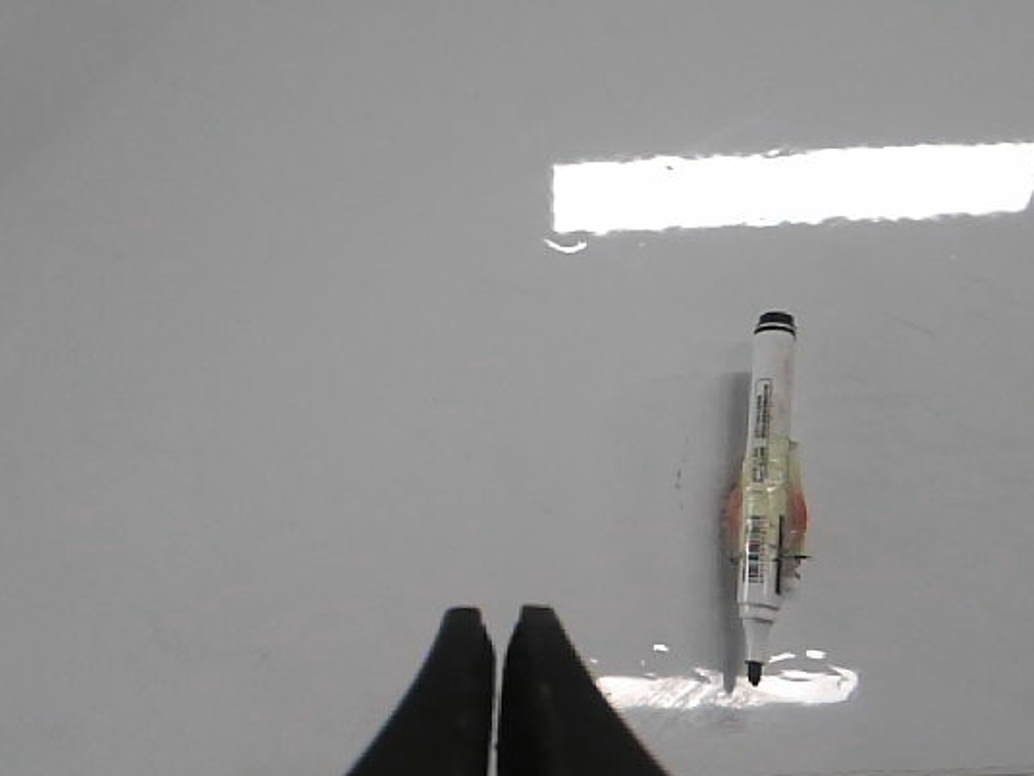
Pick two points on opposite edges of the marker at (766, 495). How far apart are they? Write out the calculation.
Actual span ≈ 12.8 cm
Edge pixels: (766, 313), (766, 661)
Apparent span = 661 - 313 = 348 px
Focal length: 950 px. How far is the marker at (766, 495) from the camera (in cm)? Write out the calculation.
Depth = focal length · actual span / apparent span = 950 · 12.8 / 348 = 34.9 cm
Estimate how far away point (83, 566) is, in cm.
34.7
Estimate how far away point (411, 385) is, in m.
0.377
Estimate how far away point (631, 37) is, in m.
0.440
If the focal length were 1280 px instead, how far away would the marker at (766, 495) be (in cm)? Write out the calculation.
Depth = focal length · actual span / apparent span = 1280 · 12.8 / 348 = 47.1 cm
